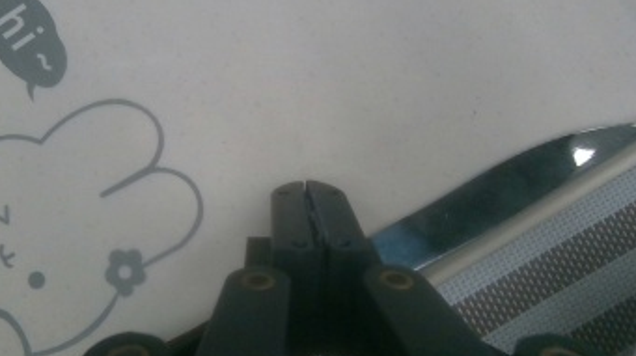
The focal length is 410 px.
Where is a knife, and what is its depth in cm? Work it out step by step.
Position in the image: (515, 187)
Edges: (502, 163), (527, 207)
Span in pixels = √((527 - 502)² + (207 - 163)²) = 51 px
Physical span ≈ 1.4 cm
Distance = focal length · physical span / span in pixels = 410 · 1.4 / 51 = 11.3 cm
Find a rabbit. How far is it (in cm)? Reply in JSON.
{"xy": [43, 233], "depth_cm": 11.4}
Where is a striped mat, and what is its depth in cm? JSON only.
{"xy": [582, 243], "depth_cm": 11.8}
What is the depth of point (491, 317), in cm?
10.4
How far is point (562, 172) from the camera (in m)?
0.118
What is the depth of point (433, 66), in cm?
12.2
